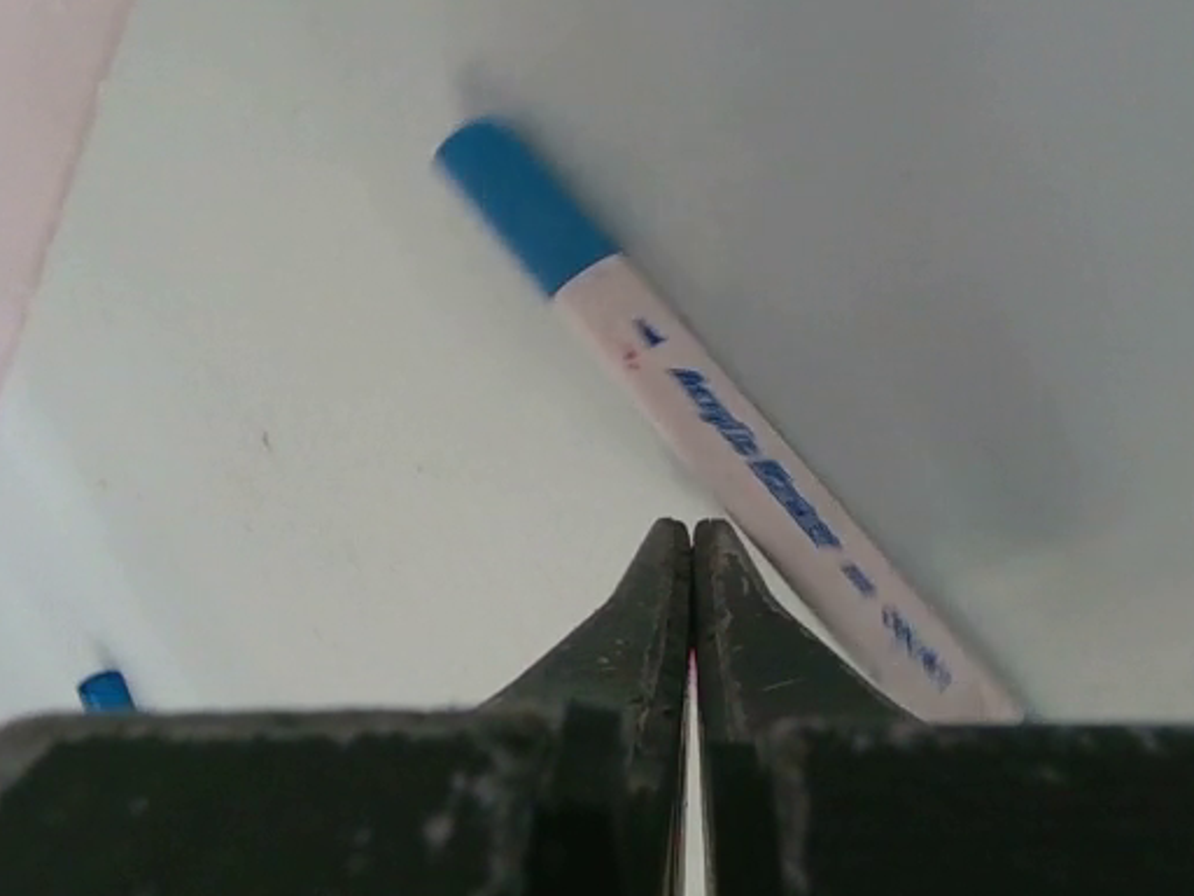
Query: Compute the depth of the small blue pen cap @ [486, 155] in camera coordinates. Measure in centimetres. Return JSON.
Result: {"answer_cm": 14.8}
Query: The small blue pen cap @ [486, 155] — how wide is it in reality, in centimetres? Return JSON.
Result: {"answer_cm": 1.2}
